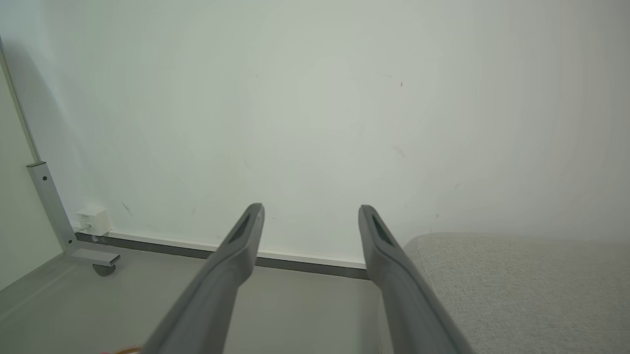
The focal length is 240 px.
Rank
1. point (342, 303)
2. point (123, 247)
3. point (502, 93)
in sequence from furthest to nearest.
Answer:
point (123, 247) > point (342, 303) > point (502, 93)

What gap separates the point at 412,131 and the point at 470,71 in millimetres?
173

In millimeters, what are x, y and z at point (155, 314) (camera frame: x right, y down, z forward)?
(-448, 335, 662)

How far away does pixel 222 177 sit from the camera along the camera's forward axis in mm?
732

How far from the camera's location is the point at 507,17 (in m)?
0.47

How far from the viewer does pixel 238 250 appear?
8.1 centimetres

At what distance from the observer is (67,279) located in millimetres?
756

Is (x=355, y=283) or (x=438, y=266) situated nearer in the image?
(x=438, y=266)

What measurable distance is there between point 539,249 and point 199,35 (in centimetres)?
83.2

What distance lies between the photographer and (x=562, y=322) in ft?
0.79

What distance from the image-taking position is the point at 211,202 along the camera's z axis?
774mm

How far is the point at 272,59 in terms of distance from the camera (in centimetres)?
57.9

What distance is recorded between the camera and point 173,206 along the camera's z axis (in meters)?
0.81

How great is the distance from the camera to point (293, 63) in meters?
0.58

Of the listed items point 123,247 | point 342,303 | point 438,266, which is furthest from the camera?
point 123,247

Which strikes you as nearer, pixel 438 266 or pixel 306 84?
pixel 438 266

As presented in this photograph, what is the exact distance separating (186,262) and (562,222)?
1.18 m

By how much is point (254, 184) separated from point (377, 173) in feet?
1.19

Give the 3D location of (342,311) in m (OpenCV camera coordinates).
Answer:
(0.083, 0.334, 0.686)

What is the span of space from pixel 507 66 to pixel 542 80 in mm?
86

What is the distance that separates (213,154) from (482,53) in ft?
2.35

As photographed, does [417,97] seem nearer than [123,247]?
Yes

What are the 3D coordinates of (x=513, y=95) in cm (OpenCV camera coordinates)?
(45.4, -23.1, 52.3)
